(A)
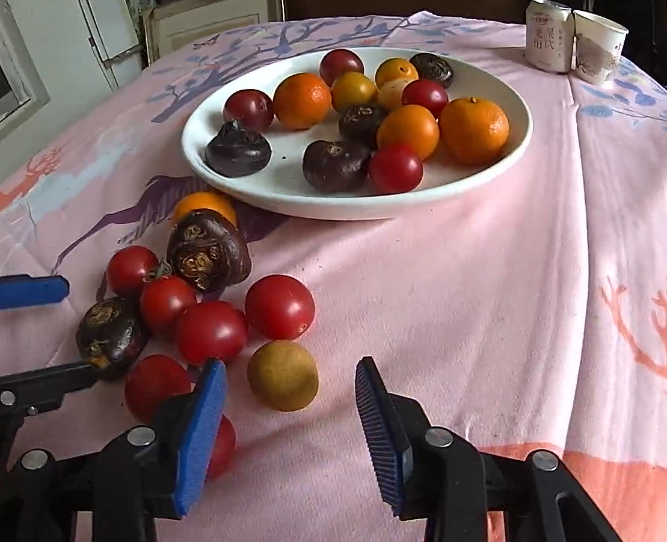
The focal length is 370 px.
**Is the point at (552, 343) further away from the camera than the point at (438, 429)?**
yes

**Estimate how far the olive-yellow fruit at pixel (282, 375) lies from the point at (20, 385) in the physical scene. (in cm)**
around 11.4 centimetres

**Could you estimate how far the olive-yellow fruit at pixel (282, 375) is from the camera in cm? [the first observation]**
around 13.3 centimetres

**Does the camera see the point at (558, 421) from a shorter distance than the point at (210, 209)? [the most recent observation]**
yes

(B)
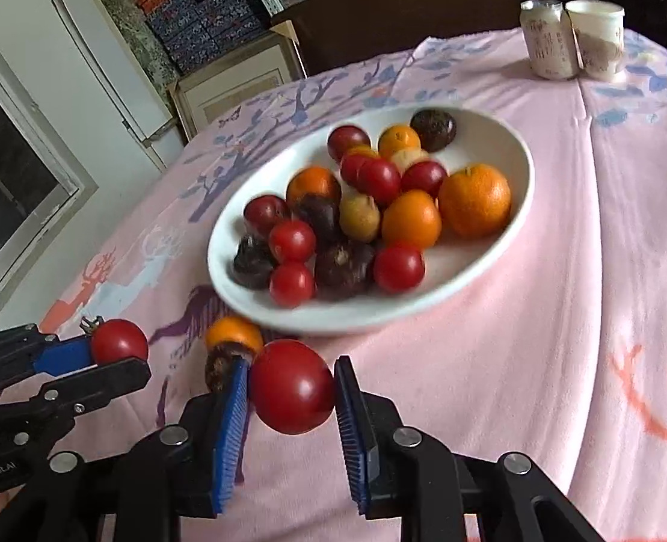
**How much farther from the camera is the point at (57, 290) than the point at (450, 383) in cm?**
around 88.3 centimetres

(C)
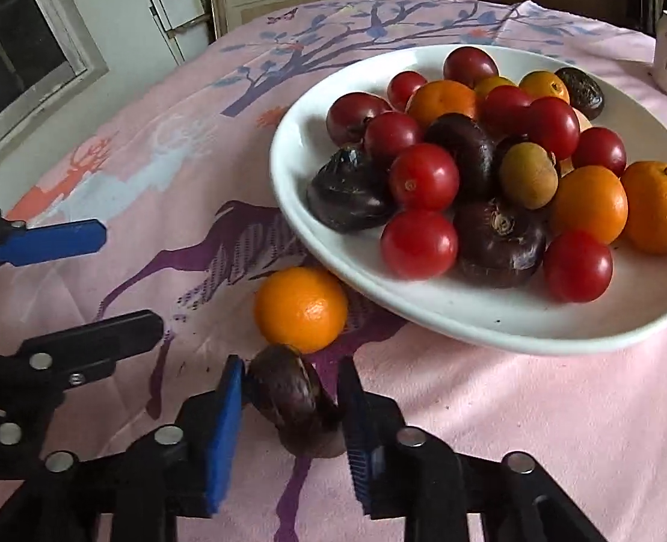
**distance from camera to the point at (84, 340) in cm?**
around 10.0 centimetres

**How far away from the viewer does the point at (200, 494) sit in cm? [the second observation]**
around 6.0 centimetres

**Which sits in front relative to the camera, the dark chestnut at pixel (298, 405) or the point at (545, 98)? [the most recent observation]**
the dark chestnut at pixel (298, 405)

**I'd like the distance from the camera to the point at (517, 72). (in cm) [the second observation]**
around 37.6 centimetres

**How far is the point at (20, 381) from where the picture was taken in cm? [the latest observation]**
around 7.5 centimetres

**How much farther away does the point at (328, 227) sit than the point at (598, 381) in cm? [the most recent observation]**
around 4.9 centimetres

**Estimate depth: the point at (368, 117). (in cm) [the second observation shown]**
around 35.2 centimetres

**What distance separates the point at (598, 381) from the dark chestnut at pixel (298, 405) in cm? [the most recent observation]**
around 12.0 centimetres

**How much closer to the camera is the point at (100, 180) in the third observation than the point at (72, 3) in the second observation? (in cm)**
64.0 centimetres

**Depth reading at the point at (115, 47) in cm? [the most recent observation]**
around 97.8 centimetres

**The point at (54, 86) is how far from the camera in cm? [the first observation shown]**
around 95.6 centimetres

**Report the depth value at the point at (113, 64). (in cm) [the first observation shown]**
around 116.4 centimetres

